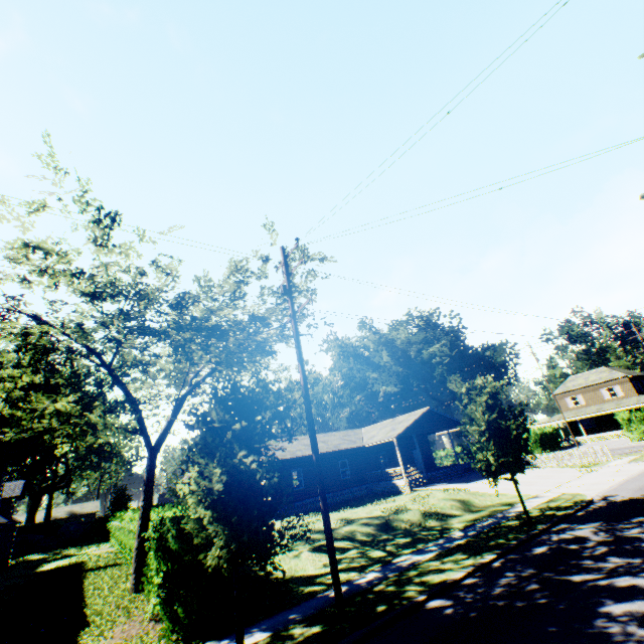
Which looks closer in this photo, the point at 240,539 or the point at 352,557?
the point at 240,539

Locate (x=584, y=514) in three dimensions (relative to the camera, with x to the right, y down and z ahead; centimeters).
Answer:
(1103, 811, 1355)

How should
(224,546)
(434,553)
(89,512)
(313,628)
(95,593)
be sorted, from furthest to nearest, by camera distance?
1. (89,512)
2. (95,593)
3. (434,553)
4. (313,628)
5. (224,546)

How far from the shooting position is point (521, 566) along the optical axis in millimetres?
9695

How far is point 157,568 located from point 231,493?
585 cm

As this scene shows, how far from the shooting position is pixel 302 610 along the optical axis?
940 centimetres

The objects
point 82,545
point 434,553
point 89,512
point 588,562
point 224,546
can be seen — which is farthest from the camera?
point 89,512

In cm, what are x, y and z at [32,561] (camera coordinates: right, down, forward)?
(-2549, 2115, 2838)

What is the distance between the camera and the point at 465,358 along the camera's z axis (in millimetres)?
77688

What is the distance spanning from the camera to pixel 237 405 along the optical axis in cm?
946

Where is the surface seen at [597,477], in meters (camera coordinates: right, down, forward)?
(17.53, 9.91, 20.52)

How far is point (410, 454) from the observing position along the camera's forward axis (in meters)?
35.1

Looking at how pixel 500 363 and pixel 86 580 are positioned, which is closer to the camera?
pixel 86 580

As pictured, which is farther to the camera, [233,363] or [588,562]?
[233,363]

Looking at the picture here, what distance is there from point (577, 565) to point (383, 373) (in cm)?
7020

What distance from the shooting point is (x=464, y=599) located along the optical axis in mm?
8367

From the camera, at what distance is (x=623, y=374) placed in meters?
47.3

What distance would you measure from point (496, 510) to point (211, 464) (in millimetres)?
17043

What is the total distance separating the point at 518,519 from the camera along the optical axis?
1431cm

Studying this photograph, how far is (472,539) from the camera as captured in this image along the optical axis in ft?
41.9

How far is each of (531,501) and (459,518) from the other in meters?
4.07

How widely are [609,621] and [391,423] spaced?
27660 mm

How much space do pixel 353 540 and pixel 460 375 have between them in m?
62.6
